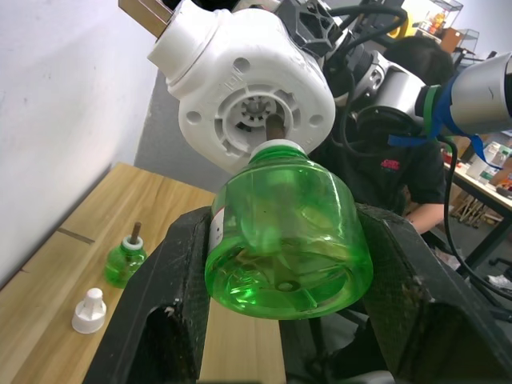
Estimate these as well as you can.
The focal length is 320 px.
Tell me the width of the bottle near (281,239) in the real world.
3.8 cm

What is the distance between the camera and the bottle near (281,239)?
6.6 cm

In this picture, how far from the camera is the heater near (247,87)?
11.0 cm

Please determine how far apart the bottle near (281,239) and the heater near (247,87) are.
6.3 cm

